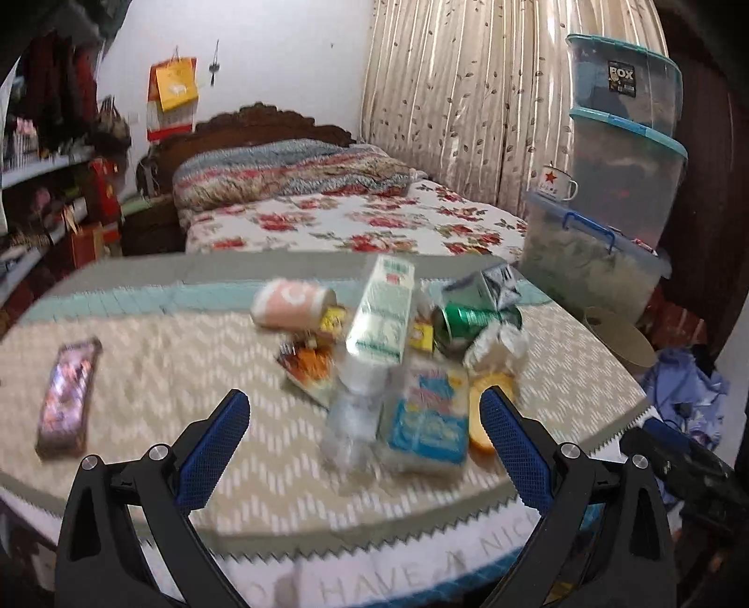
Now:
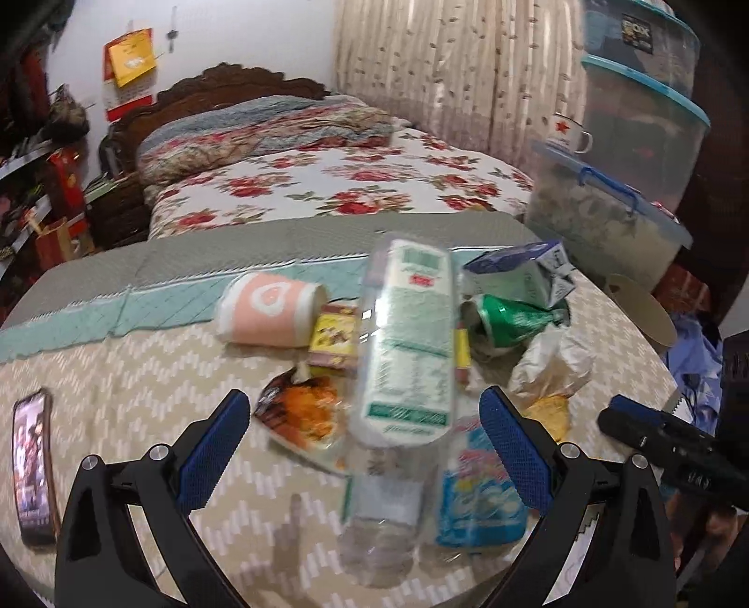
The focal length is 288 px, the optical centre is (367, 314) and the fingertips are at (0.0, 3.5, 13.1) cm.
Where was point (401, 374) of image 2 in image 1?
[372, 325]
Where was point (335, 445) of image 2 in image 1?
[328, 388]
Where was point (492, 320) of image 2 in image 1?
[450, 318]
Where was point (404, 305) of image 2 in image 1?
[380, 291]
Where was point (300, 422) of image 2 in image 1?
[307, 368]
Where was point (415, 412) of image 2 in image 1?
[378, 346]
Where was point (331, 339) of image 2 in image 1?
[335, 324]
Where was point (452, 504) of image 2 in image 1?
[402, 419]
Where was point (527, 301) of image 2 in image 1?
[481, 306]
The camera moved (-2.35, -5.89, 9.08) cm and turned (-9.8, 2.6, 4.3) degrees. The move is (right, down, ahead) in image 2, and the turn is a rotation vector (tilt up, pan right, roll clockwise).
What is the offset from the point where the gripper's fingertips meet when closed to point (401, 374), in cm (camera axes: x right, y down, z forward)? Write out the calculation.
Match in image 1: (372, 325)
Lens distortion: small
Corrected for the turn = (372, 325) rotated by (9.8, -2.6, -4.3) degrees = (358, 276)
Parallax in y = 276 - 374 = -98 px
Pixels from centre = 276 - 314 = -38 px
Depth = (focal length * move down - pixels from centre * move ahead) / parallax = (288 * (-5.89) - (-38) * 9.08) / (-98) = (-1696.32 - (-345.04)) / (-98) = -1351.28 / (-98) = 13.8 cm
Right of the camera = (x - centre x) * depth / focal length = (401 - 367) * 13.8 / 288 = 1.6 cm
Down from the camera = (y - centre y) * depth / focal length = (374 - 314) * 13.8 / 288 = 2.9 cm
From the fingertips = (right, down, depth) - fingertips = (1.6, 2.9, 13.8) - (0.0, 3.5, 13.1) = (1.6, -0.6, 0.7) cm
If I closed now, would that point be between the fingertips? maybe
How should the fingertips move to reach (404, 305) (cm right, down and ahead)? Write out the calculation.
Match in image 1: (380, 291)
Lens distortion: small
Corrected for the turn = (380, 291) rotated by (9.8, -2.6, -4.3) degrees = (363, 240)
Parallax in y = 240 - 305 = -65 px
Pixels from centre = 240 - 314 = -74 px
Depth = (focal length * move down - pixels from centre * move ahead) / parallax = (288 * (-5.89) - (-74) * 9.08) / (-65) = (-1696.32 - (-671.92)) / (-65) = -1024.4 / (-65) = 15.8 cm
Right of the camera = (x - centre x) * depth / focal length = (404 - 367) * 15.8 / 288 = 2.0 cm
Down from the camera = (y - centre y) * depth / focal length = (305 - 314) * 15.8 / 288 = -0.5 cm
From the fingertips = (right, down, depth) - fingertips = (2.0, -0.5, 15.8) - (0.0, 3.5, 13.1) = (2.0, -4.0, 2.7) cm
If I closed now, would that point be between the fingertips? no
